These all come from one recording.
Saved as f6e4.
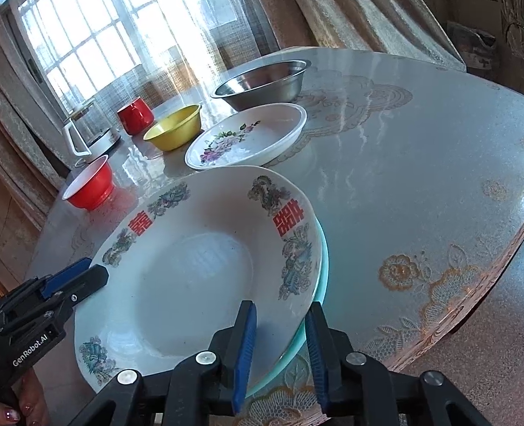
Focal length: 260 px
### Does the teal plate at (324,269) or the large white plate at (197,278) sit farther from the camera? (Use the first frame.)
large white plate

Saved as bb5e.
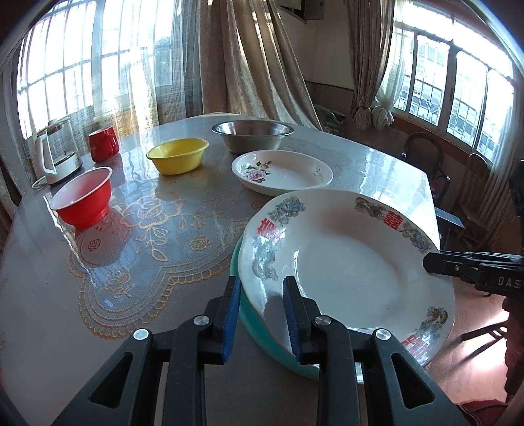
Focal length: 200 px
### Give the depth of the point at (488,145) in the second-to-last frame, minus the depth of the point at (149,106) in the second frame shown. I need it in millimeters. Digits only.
-589

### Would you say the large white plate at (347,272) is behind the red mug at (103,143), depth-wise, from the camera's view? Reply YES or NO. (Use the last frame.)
NO.

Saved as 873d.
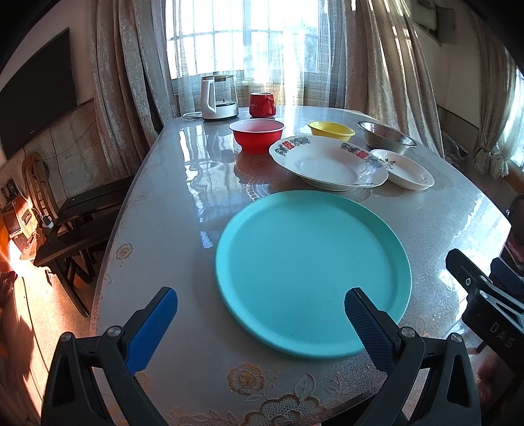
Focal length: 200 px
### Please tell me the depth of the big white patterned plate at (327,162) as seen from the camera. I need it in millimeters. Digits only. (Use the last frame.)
347

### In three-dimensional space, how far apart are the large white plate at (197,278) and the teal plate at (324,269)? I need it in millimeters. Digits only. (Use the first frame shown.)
102

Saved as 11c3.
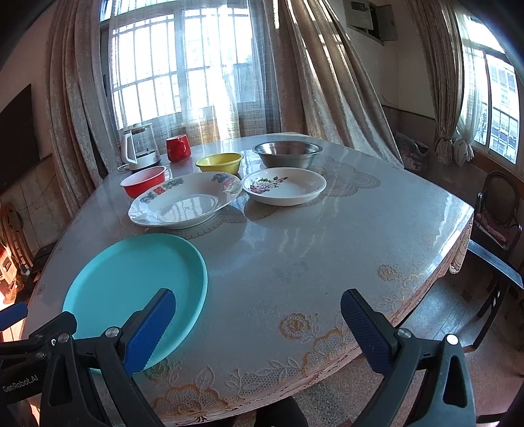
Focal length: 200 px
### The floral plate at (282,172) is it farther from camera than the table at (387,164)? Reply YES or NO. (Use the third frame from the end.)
NO.

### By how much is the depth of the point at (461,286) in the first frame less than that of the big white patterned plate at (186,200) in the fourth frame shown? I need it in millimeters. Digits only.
240

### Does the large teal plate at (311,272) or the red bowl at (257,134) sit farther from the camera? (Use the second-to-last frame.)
red bowl

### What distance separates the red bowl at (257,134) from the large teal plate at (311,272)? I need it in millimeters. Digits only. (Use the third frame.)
264

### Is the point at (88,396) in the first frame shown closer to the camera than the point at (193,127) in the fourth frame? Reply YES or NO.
YES.

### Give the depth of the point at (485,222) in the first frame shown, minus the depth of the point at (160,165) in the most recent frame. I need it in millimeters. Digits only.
-506

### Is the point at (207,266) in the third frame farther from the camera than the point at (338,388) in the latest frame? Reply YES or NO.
NO.

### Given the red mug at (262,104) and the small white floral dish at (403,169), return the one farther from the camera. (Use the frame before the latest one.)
red mug

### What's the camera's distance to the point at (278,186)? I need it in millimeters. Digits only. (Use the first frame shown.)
179

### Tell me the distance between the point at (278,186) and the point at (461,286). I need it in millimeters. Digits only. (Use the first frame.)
139

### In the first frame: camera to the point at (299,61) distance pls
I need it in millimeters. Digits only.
395

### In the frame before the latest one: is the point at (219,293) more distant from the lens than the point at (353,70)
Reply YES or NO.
NO.

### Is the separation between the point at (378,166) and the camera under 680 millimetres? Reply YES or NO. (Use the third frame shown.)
YES.

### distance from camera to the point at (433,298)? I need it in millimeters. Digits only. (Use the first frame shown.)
123

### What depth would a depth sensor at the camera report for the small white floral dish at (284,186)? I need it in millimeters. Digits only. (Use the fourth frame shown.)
382

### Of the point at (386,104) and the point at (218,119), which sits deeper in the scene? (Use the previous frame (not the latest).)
point at (386,104)

